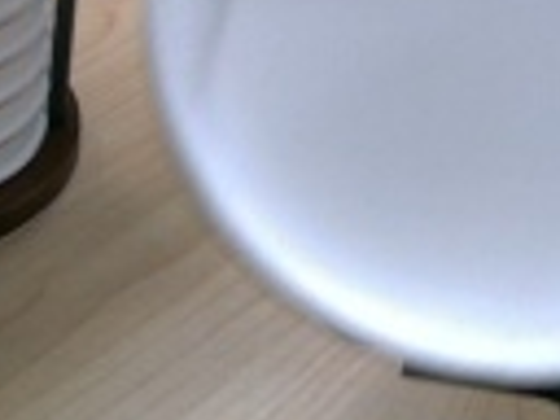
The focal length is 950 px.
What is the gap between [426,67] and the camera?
0.10 metres

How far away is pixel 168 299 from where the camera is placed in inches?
11.14

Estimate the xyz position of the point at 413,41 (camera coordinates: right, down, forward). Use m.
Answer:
(0.014, -0.018, 0.098)

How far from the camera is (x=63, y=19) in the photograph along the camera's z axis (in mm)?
289

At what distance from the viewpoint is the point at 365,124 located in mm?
99

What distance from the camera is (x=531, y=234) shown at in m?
0.10

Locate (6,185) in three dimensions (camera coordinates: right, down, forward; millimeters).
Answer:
(-83, -8, 291)

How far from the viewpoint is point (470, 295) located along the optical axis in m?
0.10

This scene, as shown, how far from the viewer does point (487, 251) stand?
9.8 cm

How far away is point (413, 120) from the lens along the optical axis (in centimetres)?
9.9

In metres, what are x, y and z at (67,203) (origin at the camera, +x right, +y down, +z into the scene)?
(-0.067, -0.003, 0.305)

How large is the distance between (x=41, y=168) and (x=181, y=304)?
0.208ft

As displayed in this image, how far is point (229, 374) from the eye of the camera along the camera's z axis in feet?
0.87
